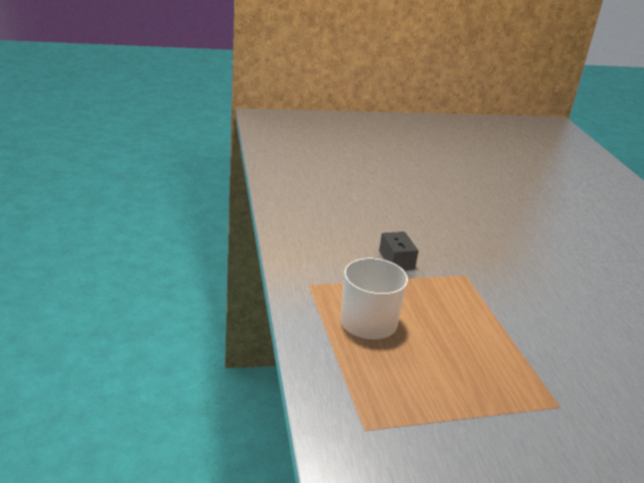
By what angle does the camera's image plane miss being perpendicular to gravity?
59°
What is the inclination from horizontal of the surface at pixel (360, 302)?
88°
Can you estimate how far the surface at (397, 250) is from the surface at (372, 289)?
0.124 m
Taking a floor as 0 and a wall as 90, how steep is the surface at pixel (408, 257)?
89°
